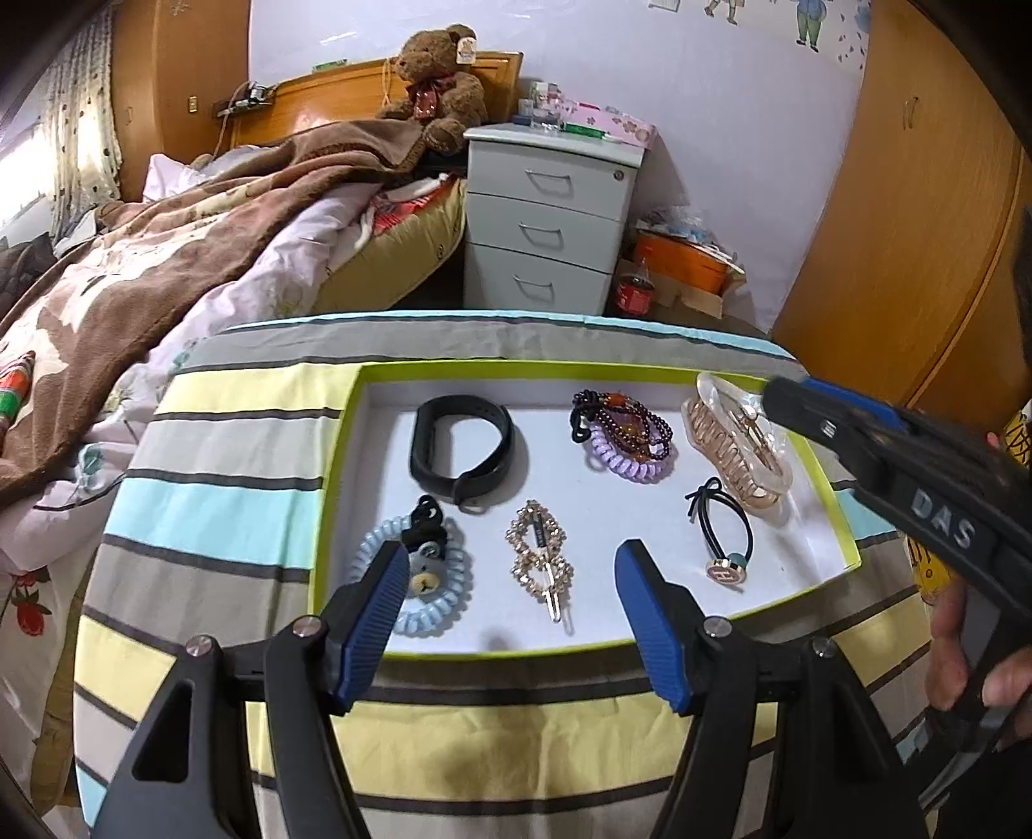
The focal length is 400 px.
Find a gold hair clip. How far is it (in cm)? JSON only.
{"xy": [540, 557], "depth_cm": 18.0}
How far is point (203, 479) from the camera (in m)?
0.18
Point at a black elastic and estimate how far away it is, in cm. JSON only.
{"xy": [726, 530], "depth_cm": 19.9}
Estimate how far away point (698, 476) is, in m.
0.22
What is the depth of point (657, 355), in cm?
29.5
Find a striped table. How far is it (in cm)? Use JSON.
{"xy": [213, 517], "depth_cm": 17.3}
